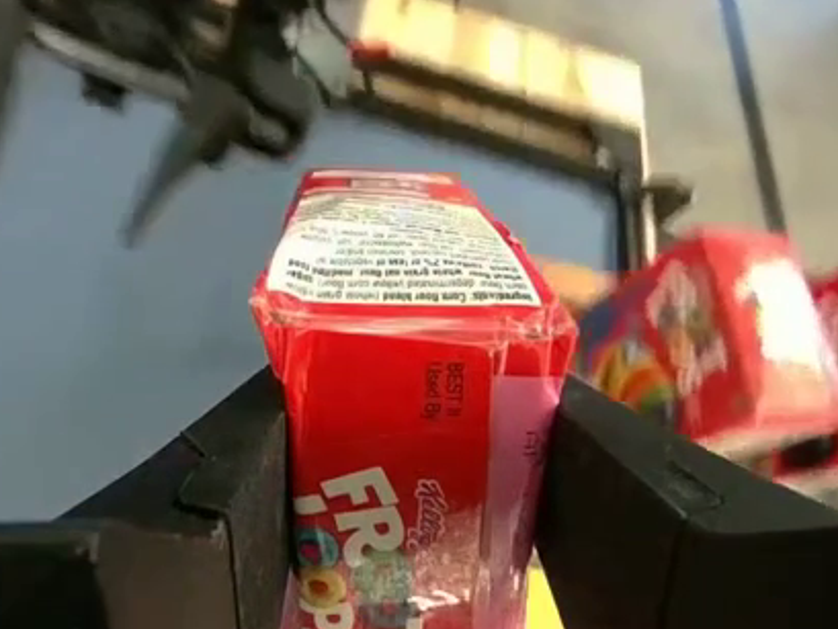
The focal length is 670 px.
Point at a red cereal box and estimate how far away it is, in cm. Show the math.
Location: (404, 382)
Opposite edges: (285, 408), (554, 408)
Span in the image = 554 − 285 = 269 px
True span ≈ 3.3 cm
Distance from the camera = focal length × true span ÷ span in the image = 670 × 3.3 ÷ 269 = 8.2 cm
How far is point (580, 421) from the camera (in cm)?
7.8
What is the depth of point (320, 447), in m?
0.083
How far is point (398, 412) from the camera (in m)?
0.081
